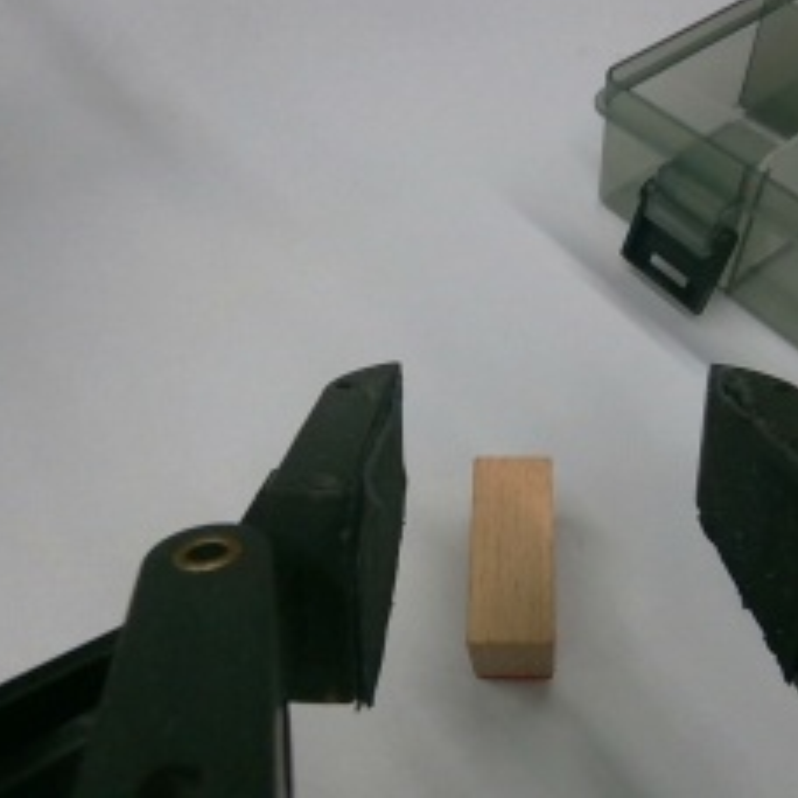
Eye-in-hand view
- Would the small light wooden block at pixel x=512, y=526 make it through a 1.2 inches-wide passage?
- yes
